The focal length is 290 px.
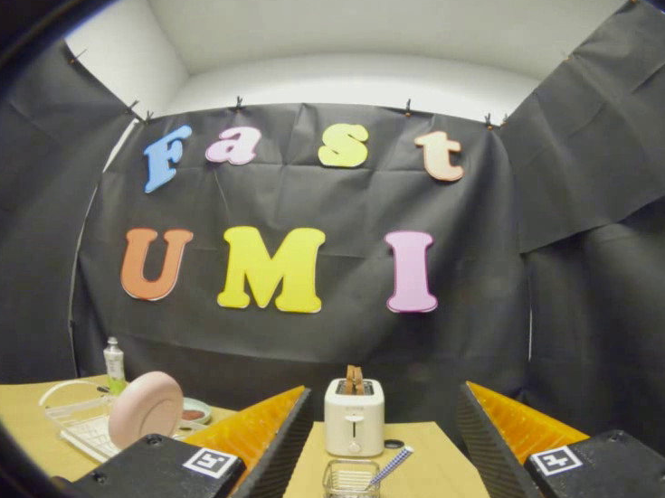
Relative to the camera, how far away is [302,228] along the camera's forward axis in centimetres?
96.0

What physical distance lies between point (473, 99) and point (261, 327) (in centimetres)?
154.3

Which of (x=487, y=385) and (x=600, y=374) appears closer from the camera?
(x=600, y=374)

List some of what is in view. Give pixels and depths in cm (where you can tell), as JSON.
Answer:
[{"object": "white toaster", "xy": [354, 418], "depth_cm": 45.0}, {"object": "small bottle", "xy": [114, 364]}, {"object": "spoon", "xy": [389, 466]}, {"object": "pink plate", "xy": [146, 408]}, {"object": "wire basket", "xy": [352, 491]}, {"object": "white dish rack", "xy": [84, 431]}]

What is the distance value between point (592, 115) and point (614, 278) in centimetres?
60.1

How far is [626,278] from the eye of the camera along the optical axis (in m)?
0.421

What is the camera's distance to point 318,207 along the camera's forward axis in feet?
3.245

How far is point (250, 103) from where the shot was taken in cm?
122.4

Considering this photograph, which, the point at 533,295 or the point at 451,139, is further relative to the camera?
the point at 451,139

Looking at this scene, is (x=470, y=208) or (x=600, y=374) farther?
(x=470, y=208)

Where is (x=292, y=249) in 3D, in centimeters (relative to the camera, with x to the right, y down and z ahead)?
(-12.9, -0.1, 93.5)

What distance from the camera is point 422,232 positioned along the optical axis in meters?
0.955

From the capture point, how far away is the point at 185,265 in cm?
91.2

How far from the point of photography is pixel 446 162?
1049 millimetres

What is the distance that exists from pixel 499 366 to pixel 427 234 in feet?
1.917

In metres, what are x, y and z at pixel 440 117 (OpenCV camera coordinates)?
(0.454, -0.706, 1.143)

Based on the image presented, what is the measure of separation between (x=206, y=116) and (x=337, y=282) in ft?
3.613

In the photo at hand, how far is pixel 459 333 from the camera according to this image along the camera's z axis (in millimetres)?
844
